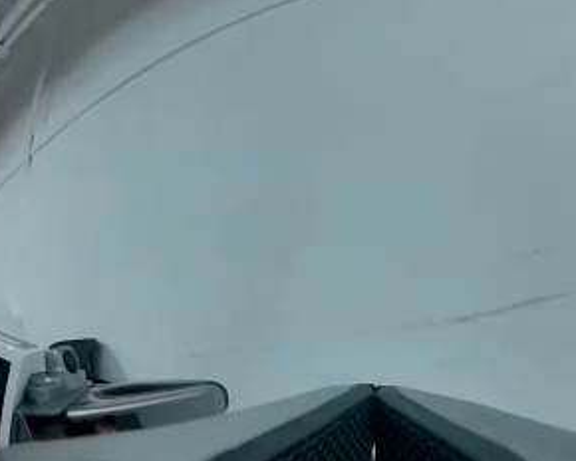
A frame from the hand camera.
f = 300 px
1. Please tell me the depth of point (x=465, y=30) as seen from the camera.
Roughly 644 mm.
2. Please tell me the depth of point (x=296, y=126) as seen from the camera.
Roughly 820 mm.
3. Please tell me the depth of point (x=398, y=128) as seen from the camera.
Roughly 696 mm.
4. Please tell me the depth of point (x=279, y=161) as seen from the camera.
Roughly 828 mm.
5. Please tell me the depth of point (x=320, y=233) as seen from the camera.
Roughly 752 mm.
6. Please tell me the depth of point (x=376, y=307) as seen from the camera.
Roughly 671 mm.
